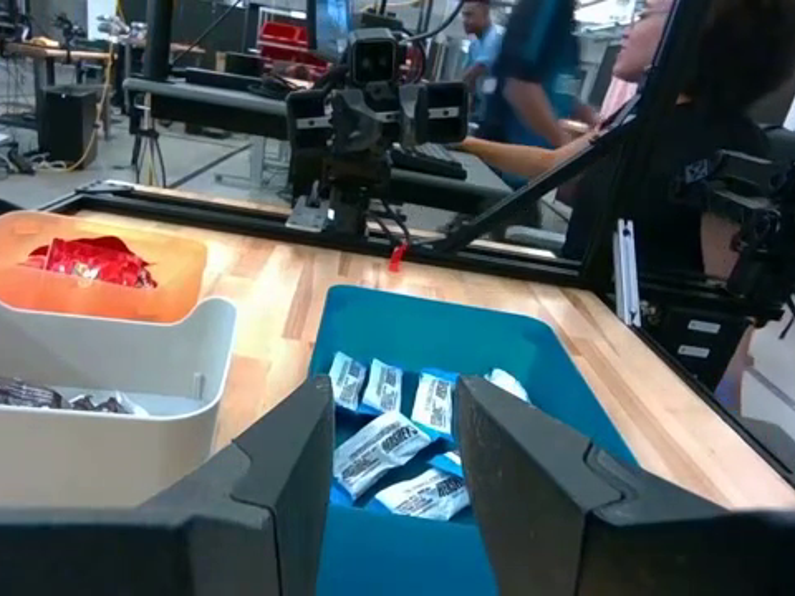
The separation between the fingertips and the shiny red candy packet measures 391 mm.
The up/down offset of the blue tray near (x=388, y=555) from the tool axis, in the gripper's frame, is 127 mm down.
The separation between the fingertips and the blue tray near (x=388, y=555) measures 153 mm.
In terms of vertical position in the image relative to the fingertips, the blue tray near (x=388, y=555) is further down.
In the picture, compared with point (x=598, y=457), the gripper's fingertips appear higher.
